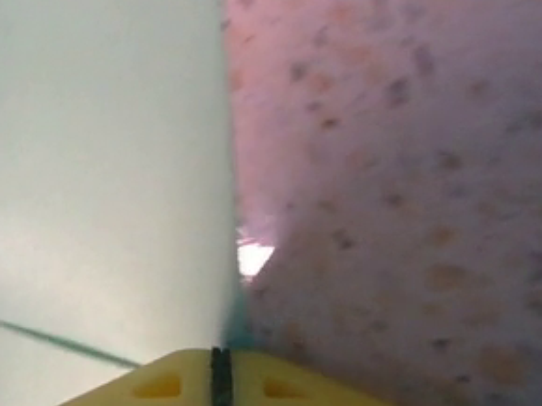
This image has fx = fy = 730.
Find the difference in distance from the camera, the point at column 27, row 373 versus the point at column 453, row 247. 4.6 centimeters
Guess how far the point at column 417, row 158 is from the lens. 7.5 centimeters
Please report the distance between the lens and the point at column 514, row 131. 6.9 centimeters
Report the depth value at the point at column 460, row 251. 7.6 centimeters
